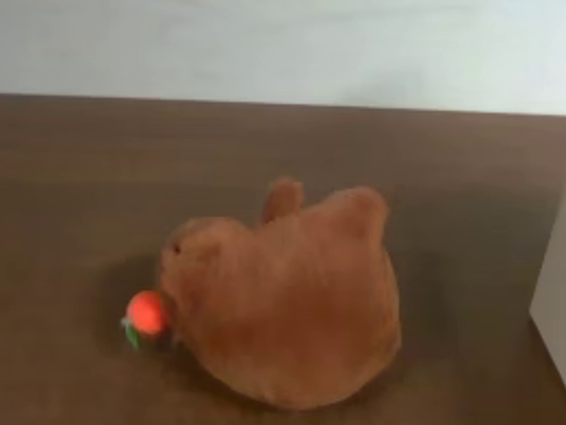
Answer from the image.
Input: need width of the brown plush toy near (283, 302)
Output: Roughly 0.111 m.
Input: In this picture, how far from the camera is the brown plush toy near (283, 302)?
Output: Somewhere near 0.297 m.
